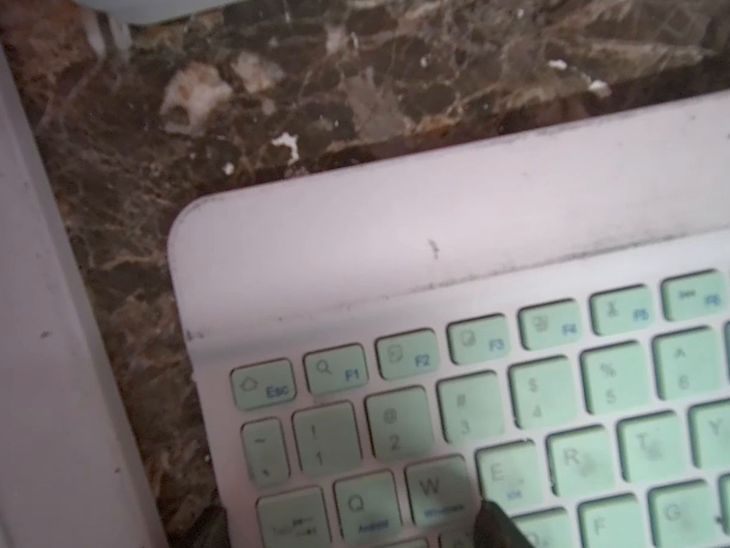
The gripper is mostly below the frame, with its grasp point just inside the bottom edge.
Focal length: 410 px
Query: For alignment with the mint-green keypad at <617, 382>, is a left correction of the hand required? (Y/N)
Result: N
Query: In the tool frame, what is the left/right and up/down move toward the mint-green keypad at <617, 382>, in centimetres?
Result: It's 5.8cm right and 3.2cm up.
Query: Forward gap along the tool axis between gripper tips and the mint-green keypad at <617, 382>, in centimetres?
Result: 0.9cm or so.
